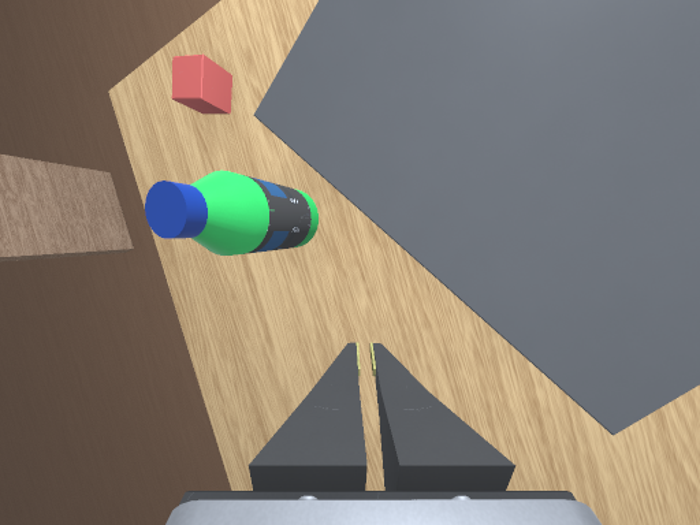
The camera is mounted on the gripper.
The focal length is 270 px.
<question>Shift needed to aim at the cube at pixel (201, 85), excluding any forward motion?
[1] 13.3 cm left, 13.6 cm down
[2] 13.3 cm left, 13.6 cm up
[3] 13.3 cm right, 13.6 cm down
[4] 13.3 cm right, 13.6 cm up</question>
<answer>2</answer>
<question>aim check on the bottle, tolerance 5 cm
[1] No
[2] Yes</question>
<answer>1</answer>
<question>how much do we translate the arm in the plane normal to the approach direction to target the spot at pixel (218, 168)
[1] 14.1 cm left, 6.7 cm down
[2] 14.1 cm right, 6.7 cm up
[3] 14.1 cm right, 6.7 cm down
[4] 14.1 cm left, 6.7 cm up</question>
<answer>4</answer>
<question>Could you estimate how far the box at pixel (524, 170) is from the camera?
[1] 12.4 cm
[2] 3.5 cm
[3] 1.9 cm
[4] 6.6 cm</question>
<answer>1</answer>
